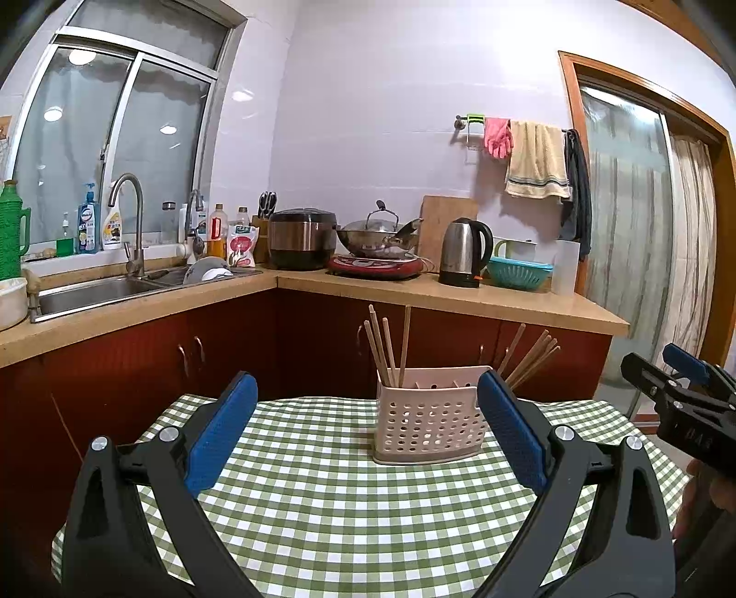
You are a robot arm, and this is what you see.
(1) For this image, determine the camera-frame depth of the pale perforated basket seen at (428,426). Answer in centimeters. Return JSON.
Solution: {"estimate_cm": 37.5}
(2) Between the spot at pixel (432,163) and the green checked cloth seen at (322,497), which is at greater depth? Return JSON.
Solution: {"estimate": "spot at pixel (432,163)"}
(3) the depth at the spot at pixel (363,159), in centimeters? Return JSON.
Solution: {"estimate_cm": 134.7}
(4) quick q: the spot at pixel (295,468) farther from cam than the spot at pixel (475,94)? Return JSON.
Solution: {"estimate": false}
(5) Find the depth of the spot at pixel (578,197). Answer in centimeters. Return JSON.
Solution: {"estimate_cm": 92.0}
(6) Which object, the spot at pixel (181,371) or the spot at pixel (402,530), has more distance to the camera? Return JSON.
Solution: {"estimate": "spot at pixel (181,371)"}
